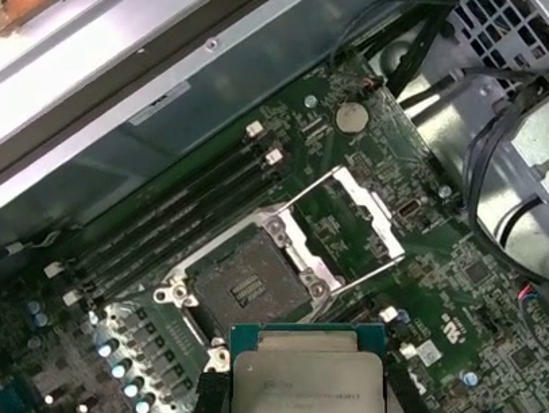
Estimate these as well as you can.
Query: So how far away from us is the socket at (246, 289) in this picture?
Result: approx. 0.331 m
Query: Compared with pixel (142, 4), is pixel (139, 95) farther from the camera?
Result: no
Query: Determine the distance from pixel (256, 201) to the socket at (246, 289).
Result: approx. 0.054 m
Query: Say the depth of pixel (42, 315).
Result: approx. 0.326 m
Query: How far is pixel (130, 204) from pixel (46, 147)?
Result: approx. 0.149 m
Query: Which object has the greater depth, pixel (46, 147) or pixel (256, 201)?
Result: pixel (256, 201)
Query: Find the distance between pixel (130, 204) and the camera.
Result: approx. 0.334 m
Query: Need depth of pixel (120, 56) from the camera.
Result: approx. 0.358 m
